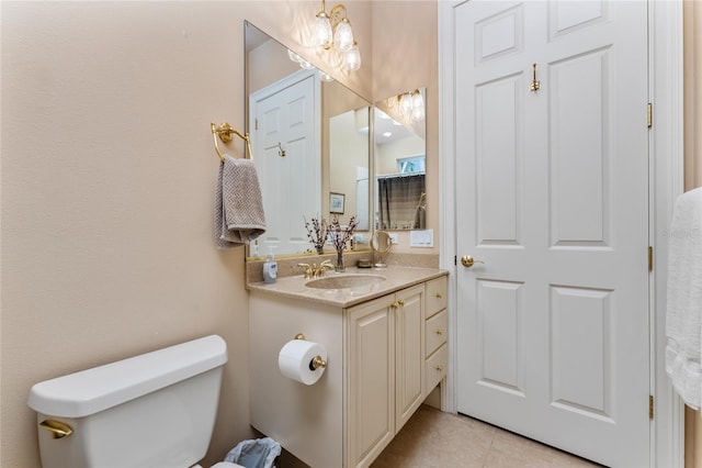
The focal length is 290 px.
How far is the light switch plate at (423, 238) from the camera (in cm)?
191.4
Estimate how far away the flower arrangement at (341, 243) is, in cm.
179.9
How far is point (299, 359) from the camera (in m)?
0.98
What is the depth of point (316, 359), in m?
1.00
